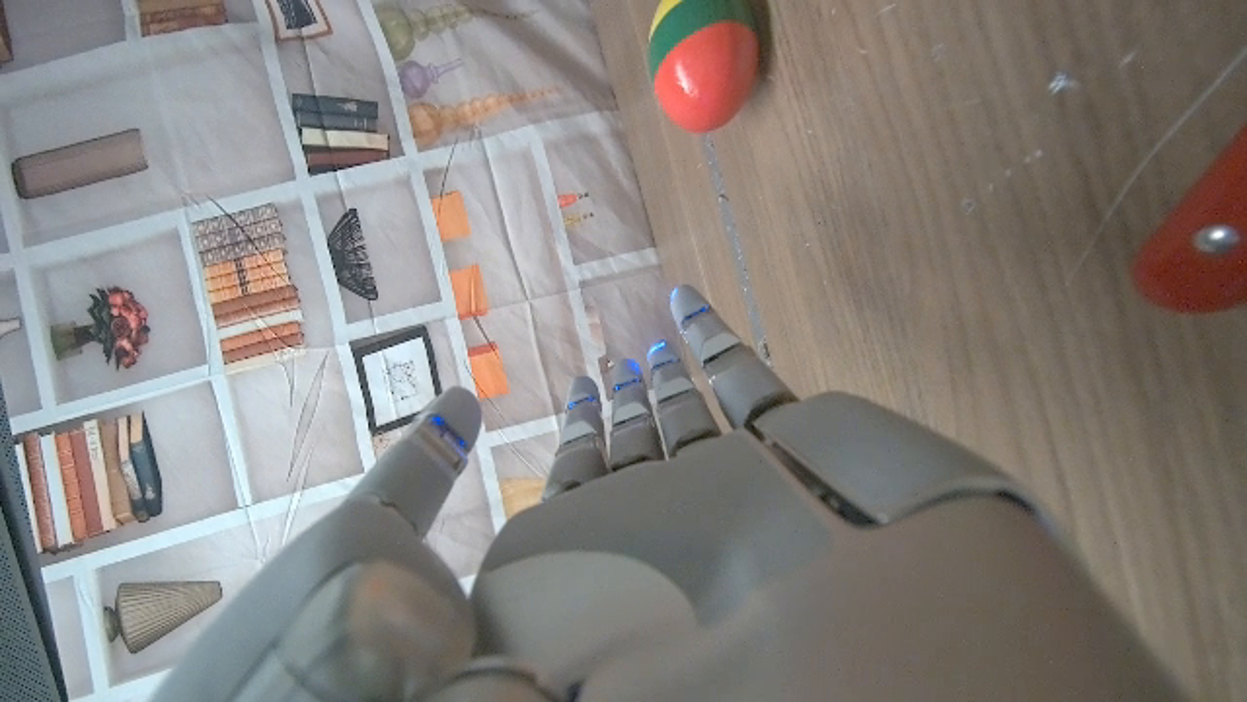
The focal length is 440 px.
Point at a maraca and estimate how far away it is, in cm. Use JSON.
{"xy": [704, 55], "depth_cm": 20.9}
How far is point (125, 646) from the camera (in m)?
0.516
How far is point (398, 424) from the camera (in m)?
0.544
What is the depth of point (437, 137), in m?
0.563
